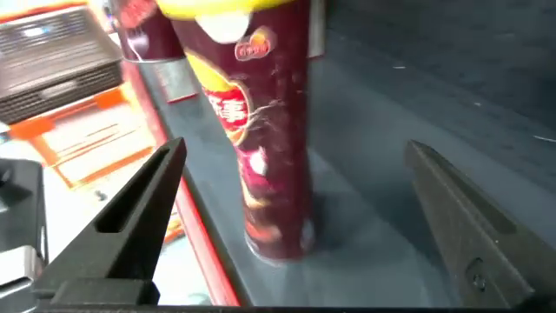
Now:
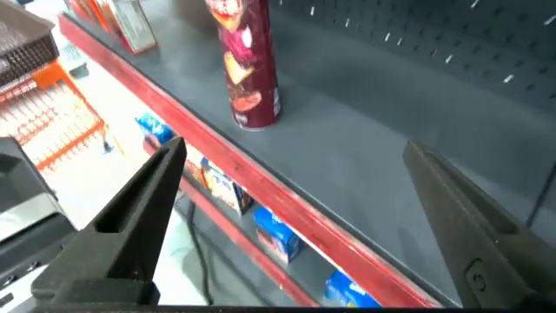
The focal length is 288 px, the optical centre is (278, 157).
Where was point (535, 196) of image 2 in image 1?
out of view
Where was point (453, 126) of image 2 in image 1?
out of view
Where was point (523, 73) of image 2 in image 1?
out of view
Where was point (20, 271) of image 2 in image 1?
out of view
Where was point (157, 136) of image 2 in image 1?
hidden
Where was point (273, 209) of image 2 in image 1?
out of view
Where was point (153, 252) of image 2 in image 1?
on the gripper
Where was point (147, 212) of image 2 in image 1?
on the gripper
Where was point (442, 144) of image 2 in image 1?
out of view
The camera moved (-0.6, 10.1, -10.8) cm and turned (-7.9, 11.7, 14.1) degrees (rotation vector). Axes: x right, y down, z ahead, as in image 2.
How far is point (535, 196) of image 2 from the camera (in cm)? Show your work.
Match in image 1: out of view, so can't triangulate
Estimated depth: about 29.0 cm
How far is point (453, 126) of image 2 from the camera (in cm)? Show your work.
Match in image 1: out of view, so can't triangulate
Estimated depth: about 35.2 cm
